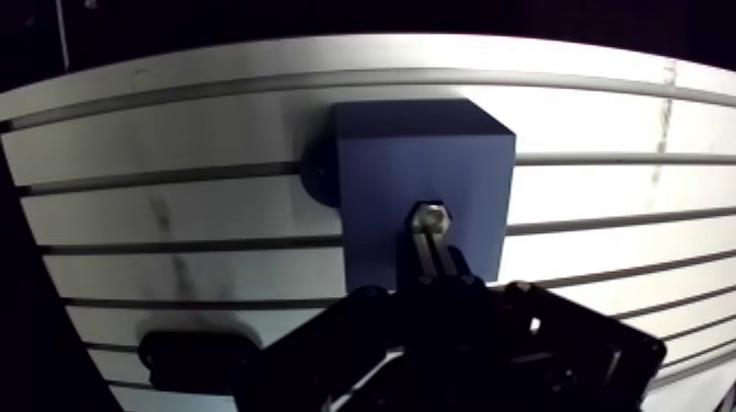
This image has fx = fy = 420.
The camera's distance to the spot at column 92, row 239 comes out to 0.256 m.
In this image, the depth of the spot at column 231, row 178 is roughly 0.243 m.
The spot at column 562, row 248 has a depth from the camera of 0.274 m.
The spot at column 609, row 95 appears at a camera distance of 0.223 m.
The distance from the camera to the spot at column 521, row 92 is 0.223 m.
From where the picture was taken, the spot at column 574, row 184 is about 0.251 m away.
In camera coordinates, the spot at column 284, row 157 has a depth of 0.237 m.
